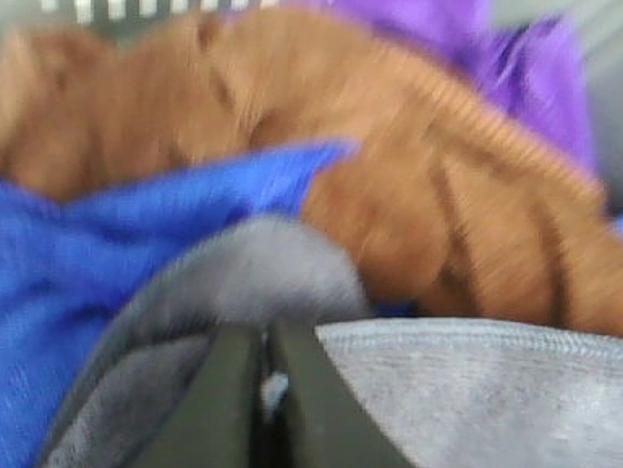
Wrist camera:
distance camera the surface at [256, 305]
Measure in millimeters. 185 millimeters
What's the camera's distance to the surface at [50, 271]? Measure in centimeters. 19.2 centimeters
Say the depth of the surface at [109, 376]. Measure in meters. 0.179 meters
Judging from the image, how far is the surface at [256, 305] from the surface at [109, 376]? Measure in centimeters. 3.6 centimeters
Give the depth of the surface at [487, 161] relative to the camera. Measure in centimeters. 23.7 centimeters
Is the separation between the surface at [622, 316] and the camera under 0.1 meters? no
